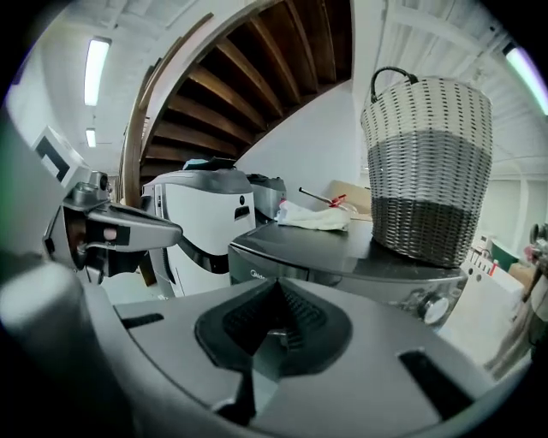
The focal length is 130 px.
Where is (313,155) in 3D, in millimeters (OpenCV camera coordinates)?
(451, -751, 1480)

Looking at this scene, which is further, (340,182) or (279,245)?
(340,182)

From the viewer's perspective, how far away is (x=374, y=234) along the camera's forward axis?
0.34 meters

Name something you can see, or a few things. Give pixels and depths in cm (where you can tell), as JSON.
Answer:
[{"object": "cloth", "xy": [314, 218], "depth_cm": 46.7}, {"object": "drawer", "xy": [267, 273], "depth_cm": 25.3}, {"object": "basket", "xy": [428, 172]}, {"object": "washer", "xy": [342, 251], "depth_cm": 27.6}]

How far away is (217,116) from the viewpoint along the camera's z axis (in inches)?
40.78

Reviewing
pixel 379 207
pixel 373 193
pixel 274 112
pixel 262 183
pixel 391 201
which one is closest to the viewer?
pixel 391 201

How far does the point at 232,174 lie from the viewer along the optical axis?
0.63m

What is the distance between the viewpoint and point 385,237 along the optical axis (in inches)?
11.18

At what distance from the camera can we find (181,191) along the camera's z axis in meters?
0.47

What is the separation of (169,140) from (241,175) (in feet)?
3.34

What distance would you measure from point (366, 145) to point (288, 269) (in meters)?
0.45

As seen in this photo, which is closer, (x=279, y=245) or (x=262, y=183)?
(x=279, y=245)

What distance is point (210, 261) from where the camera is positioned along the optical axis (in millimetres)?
525

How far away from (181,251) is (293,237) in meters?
0.52

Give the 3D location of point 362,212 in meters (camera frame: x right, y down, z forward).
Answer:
(0.929, -0.032, 1.253)

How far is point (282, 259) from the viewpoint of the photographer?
0.24 metres

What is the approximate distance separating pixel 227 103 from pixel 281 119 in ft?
2.59

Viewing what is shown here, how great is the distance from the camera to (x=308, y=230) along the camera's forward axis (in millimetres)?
427
